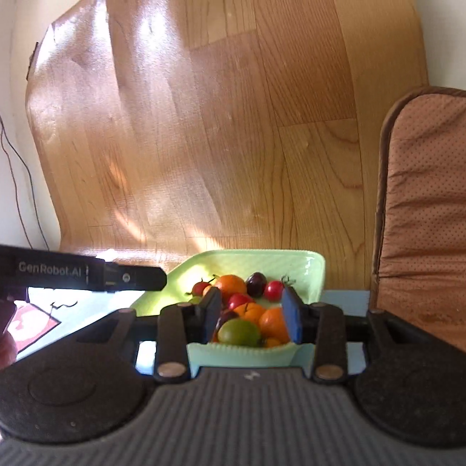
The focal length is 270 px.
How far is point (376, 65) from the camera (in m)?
0.214
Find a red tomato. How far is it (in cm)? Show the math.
Pixel: (273, 291)
Endpoints: (270, 301), (276, 280)
Size in the image = √((276 − 270)² + (301 − 280)²) = 22 px
Real size ≈ 2.6 cm
Distance from the camera = focal length × real size ÷ size in the image = 270 × 2.6 ÷ 22 = 31.9 cm
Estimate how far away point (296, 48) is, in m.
0.231
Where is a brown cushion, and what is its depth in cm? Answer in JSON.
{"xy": [458, 256], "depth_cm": 25.8}
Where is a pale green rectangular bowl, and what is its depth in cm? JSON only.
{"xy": [305, 267], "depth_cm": 30.8}
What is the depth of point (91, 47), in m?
0.321
